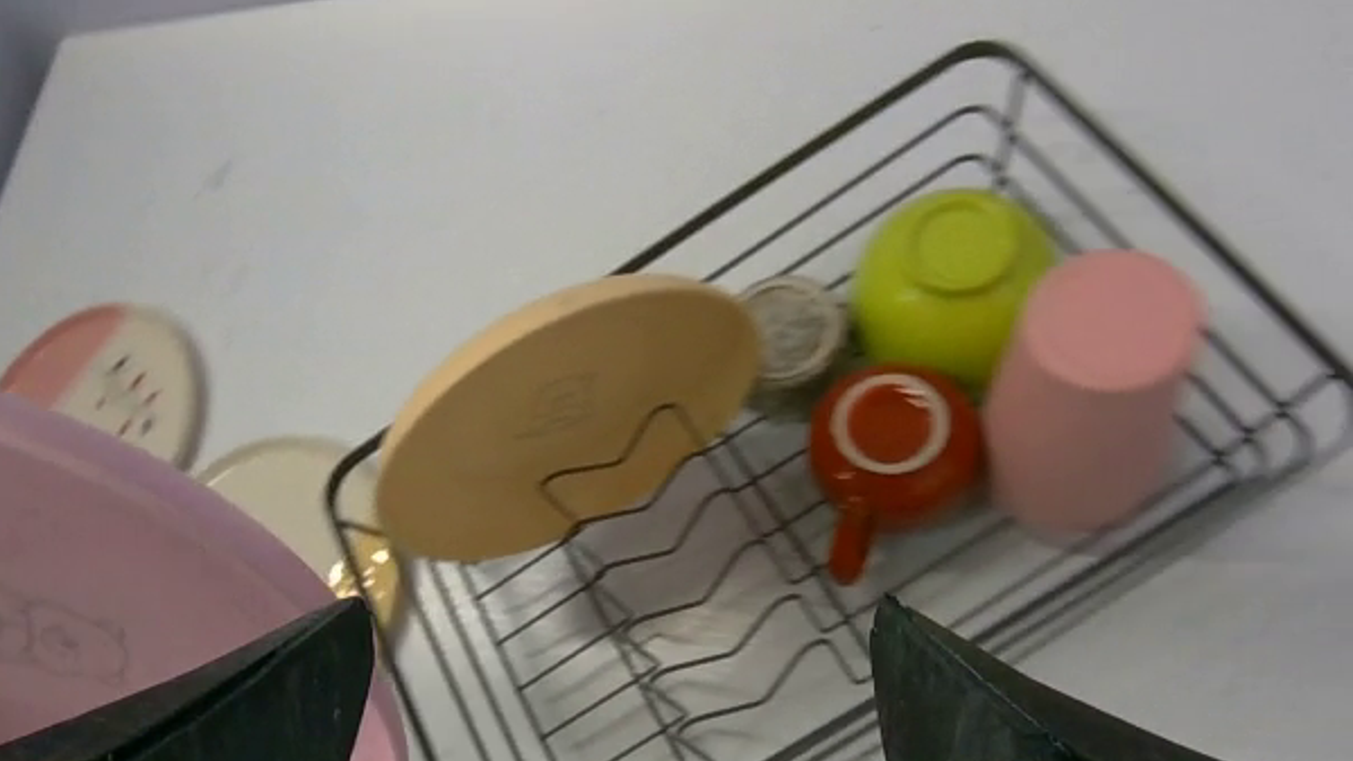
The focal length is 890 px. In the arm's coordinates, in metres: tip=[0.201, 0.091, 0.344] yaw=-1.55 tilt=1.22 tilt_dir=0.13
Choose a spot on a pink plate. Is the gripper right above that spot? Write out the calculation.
Pink plate: pixel (80, 574)
Where the gripper would land: (836, 752)
Gap right in the image ≈ -0.150 m
Gap up in the image ≈ 0.025 m
Image right, in the arm's axes = (cos(yaw), sin(yaw)) = (cos(-1.55), sin(-1.55)) = (0.021, -1.000)
Image up, in the arm's axes = (-sin(yaw), cos(yaw)) = (1.000, 0.021)
Move = gap right × image right + gap up × image up = -0.150 × (0.021, -1.000) + 0.025 × (1.000, 0.021) = (0.022, 0.151) m
Target = tip + move = (0.201, 0.091) + (0.022, 0.151) = (0.223, 0.242) m
Length of the move = √(0.022² + 0.151²) = 0.153 m
Lined up (within 0.02 m)? 0.153 ≥ 0.02, so no
